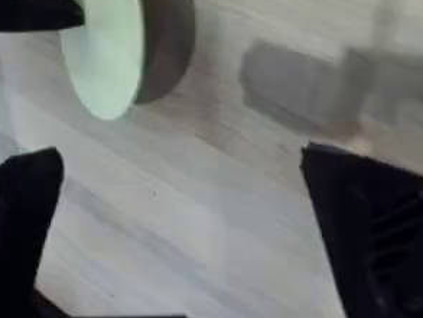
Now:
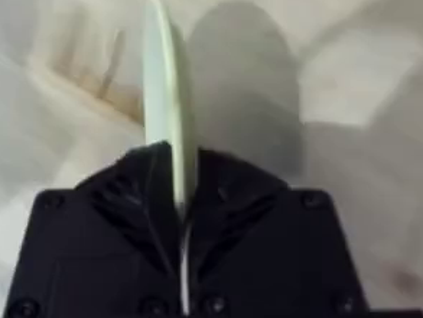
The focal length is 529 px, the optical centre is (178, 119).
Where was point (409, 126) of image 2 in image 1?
out of view
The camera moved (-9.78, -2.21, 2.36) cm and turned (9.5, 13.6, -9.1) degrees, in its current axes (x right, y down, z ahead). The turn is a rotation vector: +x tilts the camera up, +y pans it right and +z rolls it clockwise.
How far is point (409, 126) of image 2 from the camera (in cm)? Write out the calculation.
Match in image 1: out of view, so can't triangulate
Depth ≈ 25.7 cm
